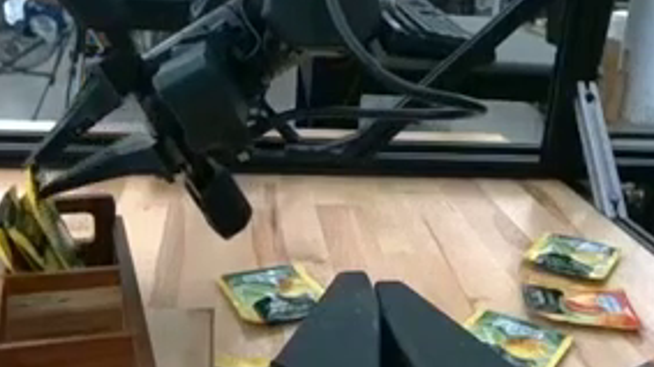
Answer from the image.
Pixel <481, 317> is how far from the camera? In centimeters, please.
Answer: Approx. 47.9 cm.
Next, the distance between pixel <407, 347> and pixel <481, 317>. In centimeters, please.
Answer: Approx. 41.1 cm.
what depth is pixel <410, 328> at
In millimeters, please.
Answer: Approx. 88 mm.
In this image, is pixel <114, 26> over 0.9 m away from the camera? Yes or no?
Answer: No.
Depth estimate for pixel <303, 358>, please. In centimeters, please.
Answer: Approx. 7.8 cm.
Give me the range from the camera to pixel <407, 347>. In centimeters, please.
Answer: Approx. 8.4 cm.
